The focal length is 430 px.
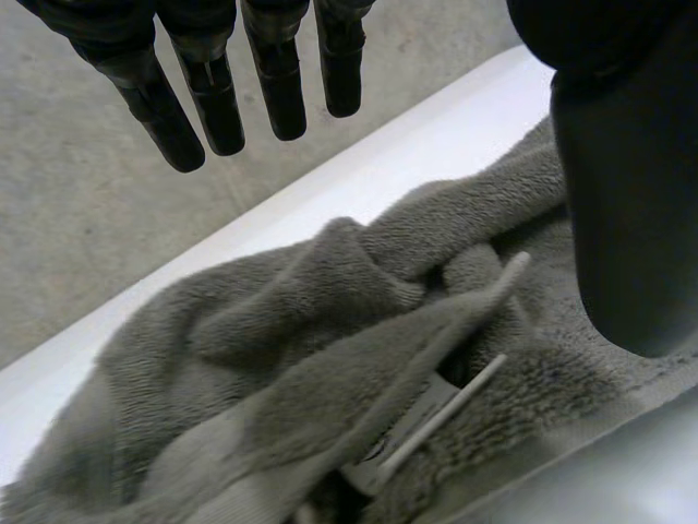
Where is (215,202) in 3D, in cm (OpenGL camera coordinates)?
(-21.6, 10.1, -68.5)

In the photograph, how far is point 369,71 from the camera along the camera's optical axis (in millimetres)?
771

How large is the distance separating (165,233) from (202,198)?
0.08 m

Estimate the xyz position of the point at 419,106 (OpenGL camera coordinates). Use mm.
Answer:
(130, 299, -802)

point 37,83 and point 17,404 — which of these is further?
point 37,83

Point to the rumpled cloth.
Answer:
(327, 360)

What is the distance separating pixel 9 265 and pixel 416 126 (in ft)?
2.04

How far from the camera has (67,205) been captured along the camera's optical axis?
1.935 feet

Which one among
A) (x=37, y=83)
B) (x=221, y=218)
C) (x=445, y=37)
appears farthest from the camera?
(x=445, y=37)

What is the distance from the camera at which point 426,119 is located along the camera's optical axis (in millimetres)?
701

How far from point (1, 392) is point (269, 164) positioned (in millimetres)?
474

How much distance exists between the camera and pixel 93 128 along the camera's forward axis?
587 mm

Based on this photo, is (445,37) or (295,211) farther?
(445,37)

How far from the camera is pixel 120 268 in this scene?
0.64 meters

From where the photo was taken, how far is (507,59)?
816 millimetres

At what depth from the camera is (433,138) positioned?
0.60 meters

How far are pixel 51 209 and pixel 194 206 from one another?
7.41 inches

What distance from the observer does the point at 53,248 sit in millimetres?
592
